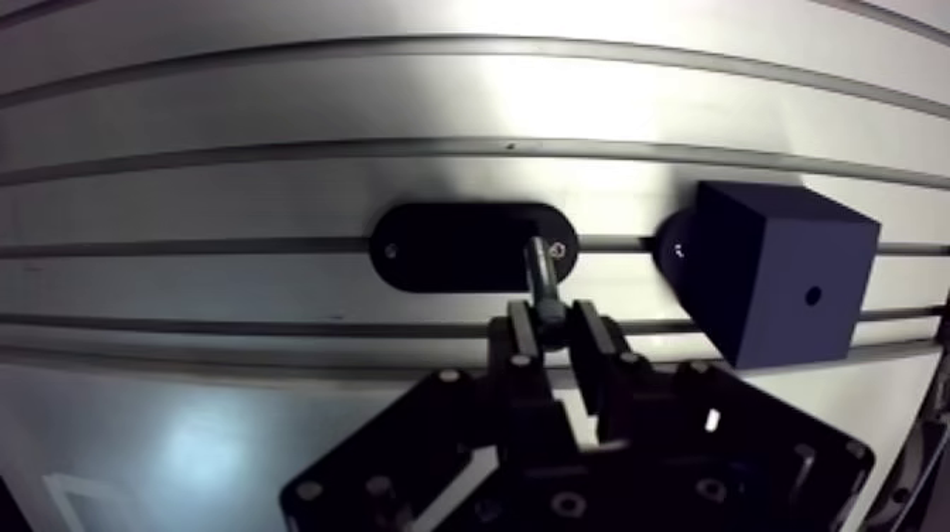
### Pulling the dark blue block at (783, 246) toward the side edge of the photo it's farthest from: left or right? Answer in JSON.
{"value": "left"}

### Would a gripper starting at the right edge of the image have less or more risk of hitting the dark blue block at (783, 246) than one at the left edge? Answer in JSON.
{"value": "more"}

